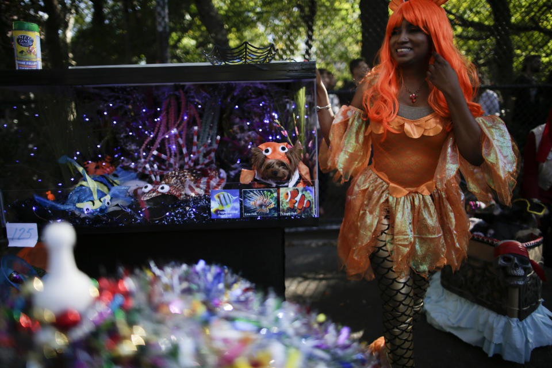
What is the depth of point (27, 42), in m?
1.928
